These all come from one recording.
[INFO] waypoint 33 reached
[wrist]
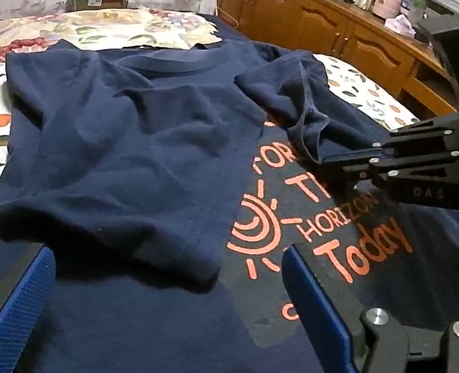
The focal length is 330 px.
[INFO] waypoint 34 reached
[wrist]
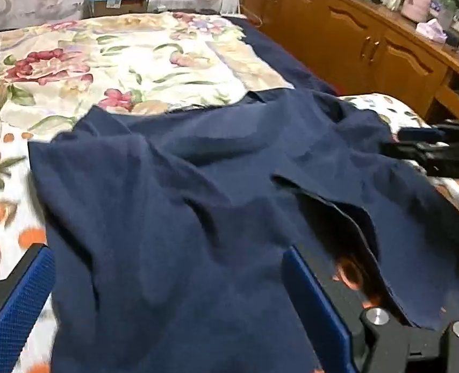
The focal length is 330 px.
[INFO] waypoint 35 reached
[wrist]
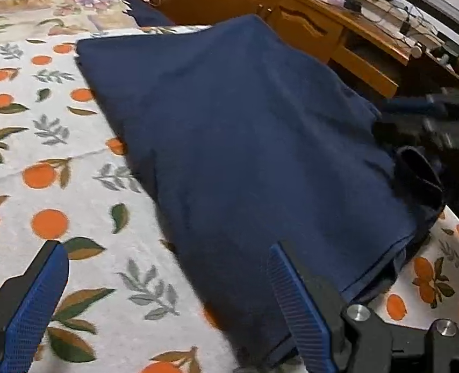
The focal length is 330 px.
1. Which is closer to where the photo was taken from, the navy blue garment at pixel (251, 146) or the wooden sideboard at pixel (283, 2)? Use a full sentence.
Of the navy blue garment at pixel (251, 146) and the wooden sideboard at pixel (283, 2), nearest the camera position is the navy blue garment.
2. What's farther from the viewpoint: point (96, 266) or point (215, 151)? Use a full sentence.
Comparing point (215, 151) and point (96, 266), the more distant object is point (215, 151).
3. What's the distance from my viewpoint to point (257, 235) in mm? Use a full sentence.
In camera coordinates, point (257, 235) has a depth of 187mm.
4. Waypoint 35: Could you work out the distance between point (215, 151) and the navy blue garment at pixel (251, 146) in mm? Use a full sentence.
The 3D distance between point (215, 151) and the navy blue garment at pixel (251, 146) comes to 27mm.
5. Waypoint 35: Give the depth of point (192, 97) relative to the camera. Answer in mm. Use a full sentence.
Point (192, 97) lies at roughly 252mm from the camera.
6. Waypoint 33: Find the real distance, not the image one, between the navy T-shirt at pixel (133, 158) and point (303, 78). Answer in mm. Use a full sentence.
As the crow flies, the navy T-shirt at pixel (133, 158) to point (303, 78) is 193mm.
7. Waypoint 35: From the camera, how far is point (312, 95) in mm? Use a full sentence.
Measured from the camera, point (312, 95) is 294mm away.
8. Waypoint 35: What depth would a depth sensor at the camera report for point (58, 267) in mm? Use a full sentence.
The scene depth at point (58, 267) is 97mm.
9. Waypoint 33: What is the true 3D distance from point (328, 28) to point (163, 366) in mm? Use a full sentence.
Between point (328, 28) and point (163, 366), the distance is 1625mm.
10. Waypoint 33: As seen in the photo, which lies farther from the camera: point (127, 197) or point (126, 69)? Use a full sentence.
Of point (127, 197) and point (126, 69), the more remote from the camera is point (126, 69).
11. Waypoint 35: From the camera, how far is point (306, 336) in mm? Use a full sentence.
The camera sees point (306, 336) at a depth of 83mm.
